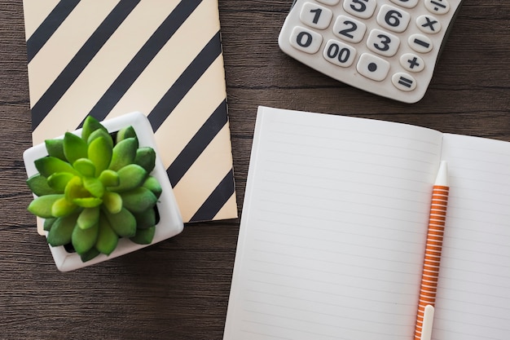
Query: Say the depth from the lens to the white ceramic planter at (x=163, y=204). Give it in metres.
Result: 0.441
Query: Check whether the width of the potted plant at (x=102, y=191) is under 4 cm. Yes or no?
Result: No
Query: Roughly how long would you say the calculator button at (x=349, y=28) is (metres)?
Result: 0.021
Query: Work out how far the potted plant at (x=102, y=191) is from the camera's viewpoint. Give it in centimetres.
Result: 39.7
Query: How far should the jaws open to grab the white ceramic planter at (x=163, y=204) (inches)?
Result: 3.4
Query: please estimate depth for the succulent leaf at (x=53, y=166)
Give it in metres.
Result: 0.409
